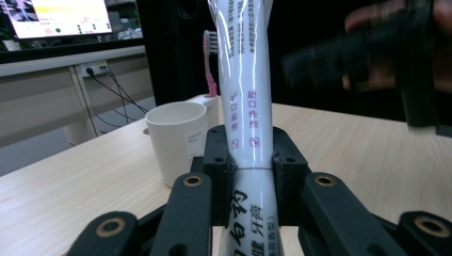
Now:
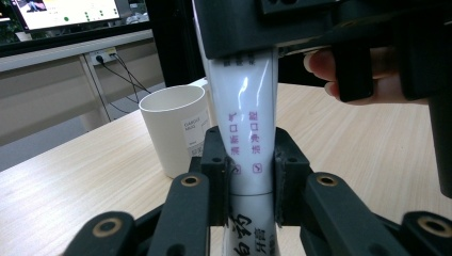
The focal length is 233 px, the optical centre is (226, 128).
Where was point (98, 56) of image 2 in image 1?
[88, 68]
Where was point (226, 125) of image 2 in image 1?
moved
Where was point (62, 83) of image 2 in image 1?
[49, 93]
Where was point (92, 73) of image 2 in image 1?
[81, 84]
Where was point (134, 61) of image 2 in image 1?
[124, 75]
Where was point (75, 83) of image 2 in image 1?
[62, 94]
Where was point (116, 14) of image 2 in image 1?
[109, 28]
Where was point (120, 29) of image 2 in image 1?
[112, 44]
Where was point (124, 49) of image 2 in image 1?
[114, 63]
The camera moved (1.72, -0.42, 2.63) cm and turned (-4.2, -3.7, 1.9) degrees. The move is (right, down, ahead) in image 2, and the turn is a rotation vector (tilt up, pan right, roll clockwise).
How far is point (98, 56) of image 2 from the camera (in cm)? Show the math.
In image 1: (88, 68)
Lens distortion: small
With the camera's turn undone = (88, 68) rotated by (4.2, 3.7, -1.9) degrees = (103, 56)
Disparity in x = 103 - 98 = 5 px, too small to triangulate
Estimated depth ≈ 141.7 cm
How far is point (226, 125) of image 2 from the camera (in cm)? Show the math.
In image 1: it moved, so can't triangulate
Estimated depth ≈ 8.2 cm
